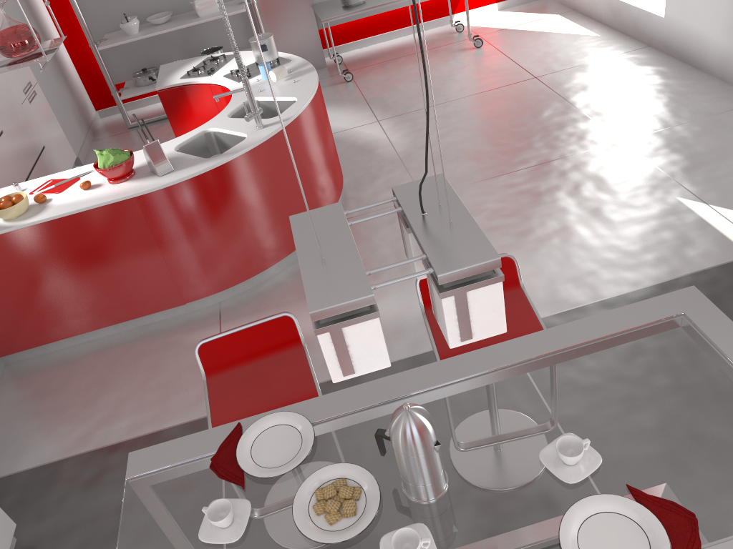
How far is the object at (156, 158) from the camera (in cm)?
355.0
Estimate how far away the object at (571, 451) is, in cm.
146.8
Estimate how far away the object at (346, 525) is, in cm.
151.6
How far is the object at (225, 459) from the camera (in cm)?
169.3
